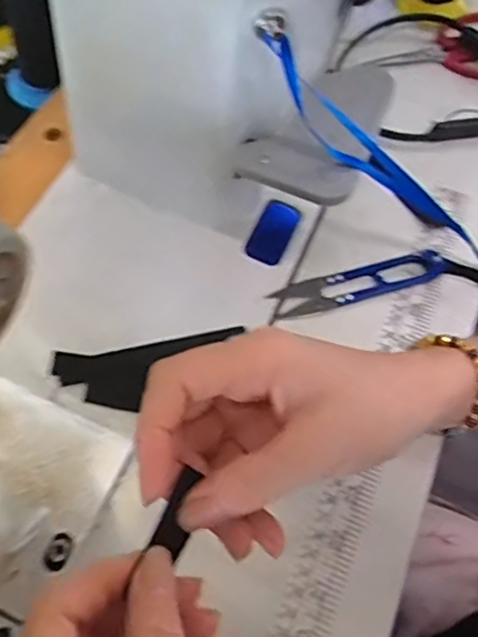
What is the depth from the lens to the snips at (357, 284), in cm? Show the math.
Opposite edges: (277, 305), (446, 263)
Physical size across the line of sight ≈ 11.5 cm
Apparent size = sqrt((446 - 277)^2 + (305 - 263)^2) = 174 px
Focal length ≈ 640 px
Distance from the camera = focal length * physical size / apparent size = 640 * 11.5 / 174 = 42.3 cm
